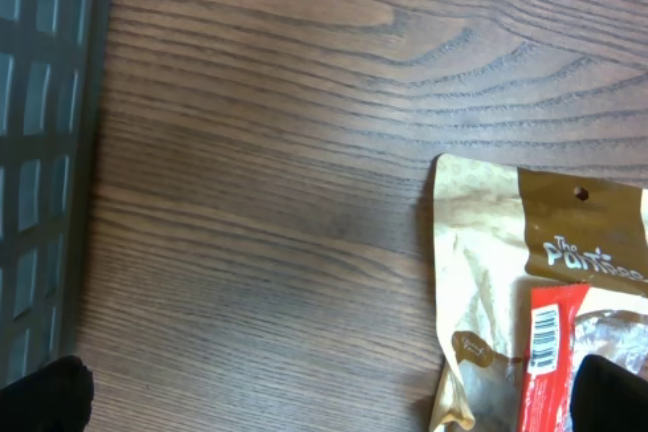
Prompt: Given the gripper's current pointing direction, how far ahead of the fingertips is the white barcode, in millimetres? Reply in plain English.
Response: 90 mm along the approach axis.

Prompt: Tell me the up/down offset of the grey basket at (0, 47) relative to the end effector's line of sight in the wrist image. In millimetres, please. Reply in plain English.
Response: 65 mm up in the tool frame.

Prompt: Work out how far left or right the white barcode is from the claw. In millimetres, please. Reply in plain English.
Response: About 104 mm to the right.

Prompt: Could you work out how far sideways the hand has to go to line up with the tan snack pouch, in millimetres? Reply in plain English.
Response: It comes to 108 mm to the right.

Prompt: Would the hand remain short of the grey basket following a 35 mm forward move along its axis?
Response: yep

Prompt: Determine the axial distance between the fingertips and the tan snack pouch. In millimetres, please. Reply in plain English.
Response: 123 mm in the pointing direction.

